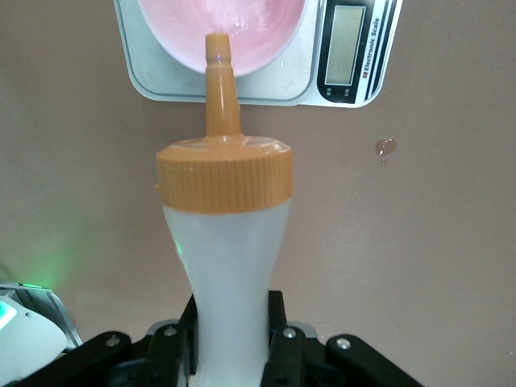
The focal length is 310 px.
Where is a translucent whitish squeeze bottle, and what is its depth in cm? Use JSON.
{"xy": [226, 183], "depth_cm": 10.3}
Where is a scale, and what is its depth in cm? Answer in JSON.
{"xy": [332, 64], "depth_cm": 23.8}
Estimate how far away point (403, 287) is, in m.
0.395
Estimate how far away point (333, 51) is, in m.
0.233
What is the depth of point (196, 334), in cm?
13.1
